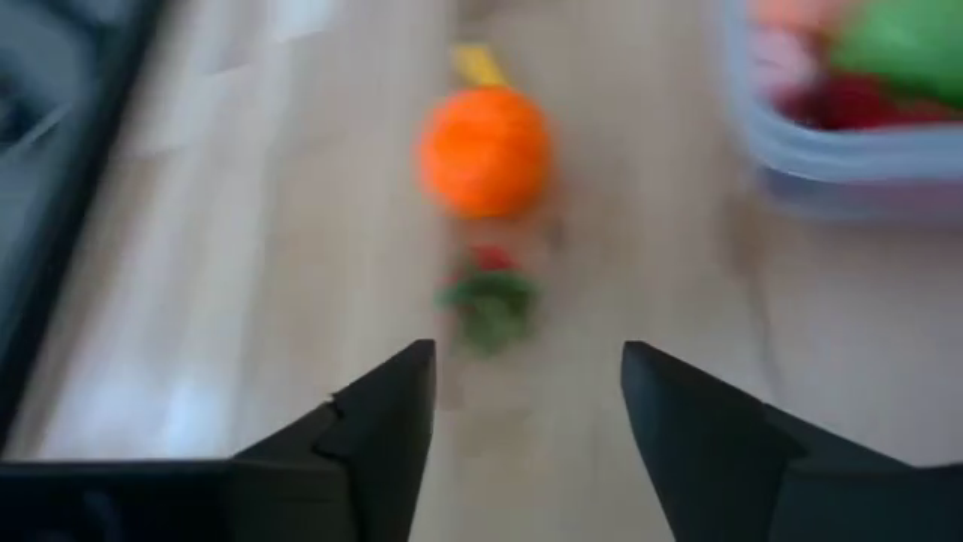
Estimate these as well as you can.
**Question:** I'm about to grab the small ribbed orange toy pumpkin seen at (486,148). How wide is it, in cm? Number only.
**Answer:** 5.3

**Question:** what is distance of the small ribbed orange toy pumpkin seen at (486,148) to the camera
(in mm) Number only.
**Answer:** 184

